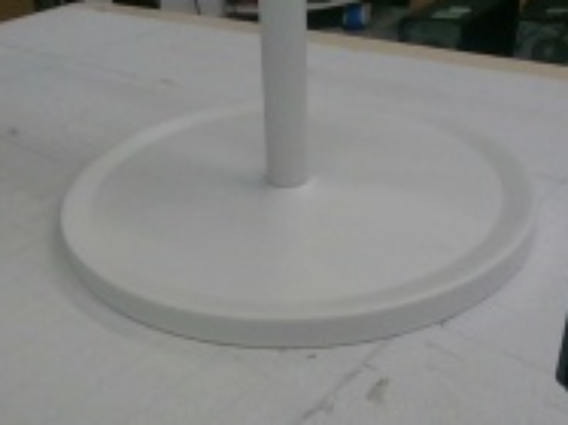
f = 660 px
Input: Of the surface at (502, 314) and the surface at (353, 138), which lies nearer to the camera?
Output: The surface at (502, 314) is closer to the camera.
Input: So how far is the surface at (135, 399) from the surface at (502, 314)? In centimetres, please. Round it.
Output: Straight line: 12 cm.
Input: Tell me the distance from the camera to the surface at (517, 44). In centimetres, please. Round it.
Output: The surface at (517, 44) sits about 185 cm away.
Input: Say the depth of the surface at (83, 129). In centimetres, please. Round it.
Output: The depth is 40 cm.
Input: How far does the camera sit from the surface at (135, 399)? In centimetres, please. Round it.
Output: I'd say 20 cm.
Input: Farther one, the surface at (95, 171) or the surface at (390, 377)?
Output: The more distant is the surface at (95, 171).
